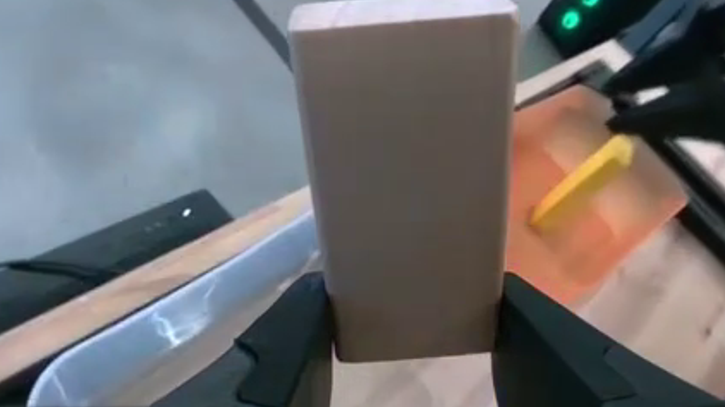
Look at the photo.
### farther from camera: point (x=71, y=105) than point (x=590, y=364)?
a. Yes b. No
a.

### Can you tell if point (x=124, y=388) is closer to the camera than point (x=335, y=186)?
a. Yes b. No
b.

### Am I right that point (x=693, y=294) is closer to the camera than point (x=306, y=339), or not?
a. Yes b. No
b.

